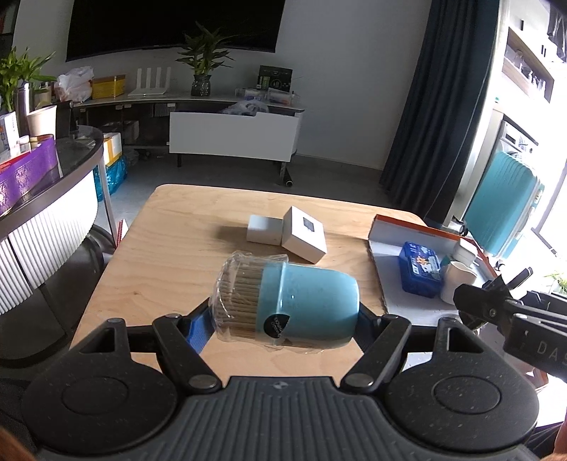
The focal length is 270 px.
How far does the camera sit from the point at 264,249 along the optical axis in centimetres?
37.2

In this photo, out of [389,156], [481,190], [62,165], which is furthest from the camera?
[389,156]

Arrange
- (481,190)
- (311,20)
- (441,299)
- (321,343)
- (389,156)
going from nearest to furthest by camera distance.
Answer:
(321,343), (441,299), (311,20), (481,190), (389,156)

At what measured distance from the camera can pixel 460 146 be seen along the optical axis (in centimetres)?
100.6

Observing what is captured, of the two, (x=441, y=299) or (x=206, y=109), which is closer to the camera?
(x=441, y=299)

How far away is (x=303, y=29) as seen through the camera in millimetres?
1163

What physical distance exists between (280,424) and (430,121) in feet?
5.165

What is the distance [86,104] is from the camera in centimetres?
97.6

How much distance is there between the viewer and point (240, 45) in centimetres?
115.9

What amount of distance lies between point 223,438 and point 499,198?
5.393 ft

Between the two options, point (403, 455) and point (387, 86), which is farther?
point (387, 86)

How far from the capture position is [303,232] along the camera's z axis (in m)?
0.357

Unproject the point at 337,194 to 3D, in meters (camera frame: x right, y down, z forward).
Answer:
(0.312, -0.277, 1.478)

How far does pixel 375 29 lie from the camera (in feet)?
3.755

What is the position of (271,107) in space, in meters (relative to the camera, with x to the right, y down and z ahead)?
(-0.052, -0.655, 1.165)

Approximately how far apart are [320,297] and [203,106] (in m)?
1.292

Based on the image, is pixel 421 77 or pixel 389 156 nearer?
pixel 421 77

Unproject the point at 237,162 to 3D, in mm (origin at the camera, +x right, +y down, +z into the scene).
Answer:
(-279, -501, 1578)

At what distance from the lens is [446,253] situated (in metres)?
0.435

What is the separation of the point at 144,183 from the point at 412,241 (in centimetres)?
127.4

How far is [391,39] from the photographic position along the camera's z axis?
1.180 m

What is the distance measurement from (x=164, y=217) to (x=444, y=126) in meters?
1.350

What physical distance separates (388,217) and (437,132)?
1.127m
